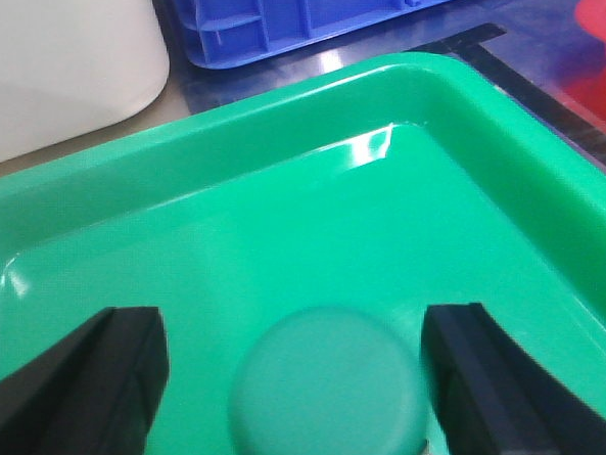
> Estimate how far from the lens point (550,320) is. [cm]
about 18.3 cm
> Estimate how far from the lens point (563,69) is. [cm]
about 27.8 cm
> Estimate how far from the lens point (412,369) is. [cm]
about 10.1 cm
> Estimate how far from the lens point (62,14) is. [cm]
about 24.4 cm
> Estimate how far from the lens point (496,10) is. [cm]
about 33.1 cm
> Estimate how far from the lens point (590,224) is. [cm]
about 17.7 cm
